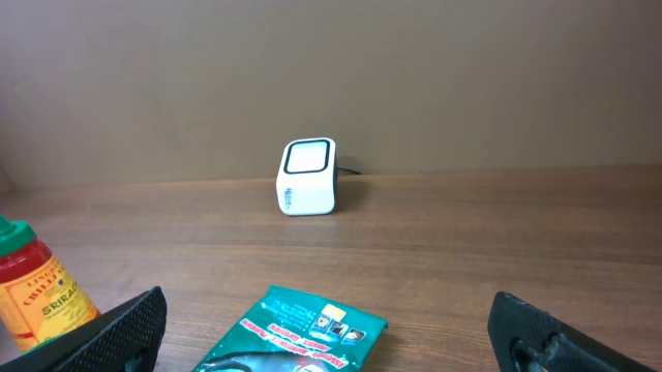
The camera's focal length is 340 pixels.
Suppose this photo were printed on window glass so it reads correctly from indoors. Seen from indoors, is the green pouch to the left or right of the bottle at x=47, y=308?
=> Right.
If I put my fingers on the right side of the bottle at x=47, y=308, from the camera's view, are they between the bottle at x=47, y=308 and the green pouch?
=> Yes.
